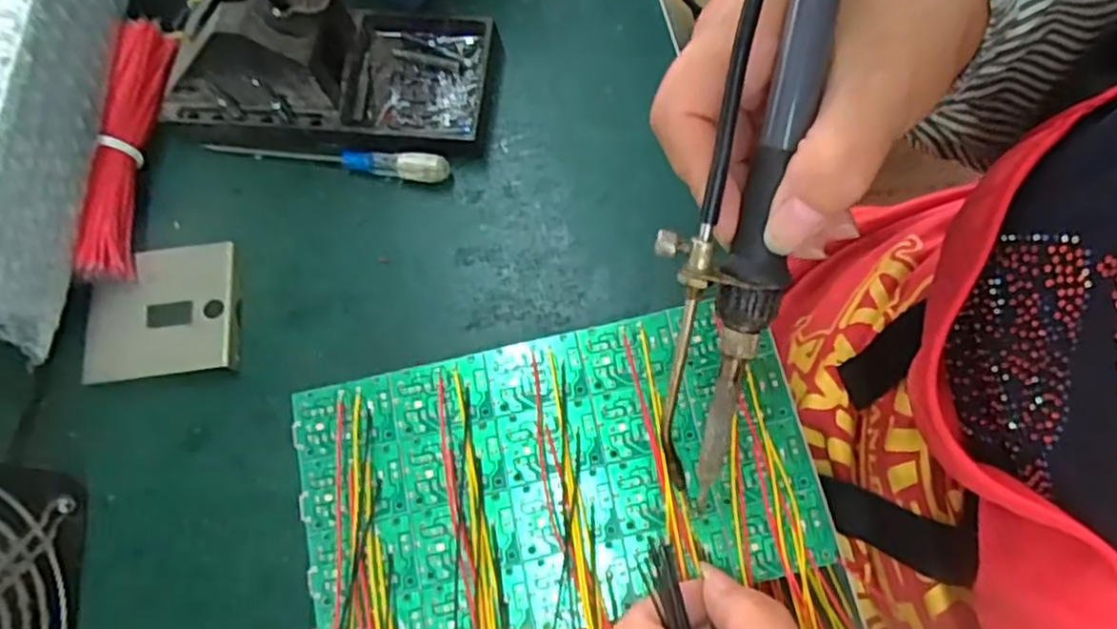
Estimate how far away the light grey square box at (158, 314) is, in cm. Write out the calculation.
Edges: (87, 314), (235, 313)
Actual span parallel to the image plane ≈ 7.0 cm
Span in the image = √((235 − 87)² + (314 − 313)²) = 148 px
Focal length ≈ 720 px
Depth = focal length × actual span / span in the image = 720 × 7.0 / 148 = 34.1 cm
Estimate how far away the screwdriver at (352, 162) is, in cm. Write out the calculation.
Edges: (211, 150), (450, 161)
Actual span parallel to the image plane ≈ 12.0 cm
Span in the image = √((450 − 211)² + (161 − 150)²) = 239 px
Depth = focal length × actual span / span in the image = 720 × 12.0 / 239 = 36.2 cm
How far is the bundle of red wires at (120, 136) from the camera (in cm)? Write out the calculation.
Edges: (151, 20), (100, 282)
Actual span parallel to the image plane ≈ 12.9 cm
Span in the image = √((151 − 100)² + (282 − 20)²) = 267 px
Depth = focal length × actual span / span in the image = 720 × 12.9 / 267 = 34.8 cm
